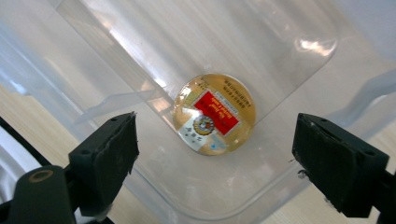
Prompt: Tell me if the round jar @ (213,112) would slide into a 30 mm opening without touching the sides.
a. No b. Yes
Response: a

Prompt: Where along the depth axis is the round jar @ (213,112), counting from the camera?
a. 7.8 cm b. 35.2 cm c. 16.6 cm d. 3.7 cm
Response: c

